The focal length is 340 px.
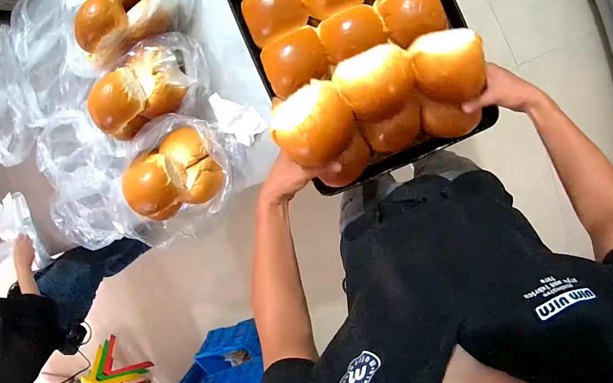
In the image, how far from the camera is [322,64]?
0.556 metres

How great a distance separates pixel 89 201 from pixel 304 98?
717mm

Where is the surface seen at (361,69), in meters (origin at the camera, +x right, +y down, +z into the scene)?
(0.075, -0.170, 0.447)

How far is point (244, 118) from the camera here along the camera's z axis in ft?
2.262

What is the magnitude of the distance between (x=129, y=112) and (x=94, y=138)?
9.01 inches

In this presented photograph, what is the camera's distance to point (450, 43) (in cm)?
41.1

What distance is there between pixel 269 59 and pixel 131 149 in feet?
1.122

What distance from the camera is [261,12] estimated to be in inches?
21.02

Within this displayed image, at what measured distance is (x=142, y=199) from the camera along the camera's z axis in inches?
23.05

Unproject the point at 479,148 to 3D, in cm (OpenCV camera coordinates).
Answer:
(65.8, -15.6, 116.0)

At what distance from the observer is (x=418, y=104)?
1.744 feet

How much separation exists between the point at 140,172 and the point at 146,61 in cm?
21.2

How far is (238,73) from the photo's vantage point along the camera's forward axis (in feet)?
2.249

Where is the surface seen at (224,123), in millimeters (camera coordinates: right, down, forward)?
(-179, -140, 698)

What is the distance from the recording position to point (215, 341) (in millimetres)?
1726

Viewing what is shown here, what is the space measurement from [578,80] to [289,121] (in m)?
1.435

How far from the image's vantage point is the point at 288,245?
55.0cm
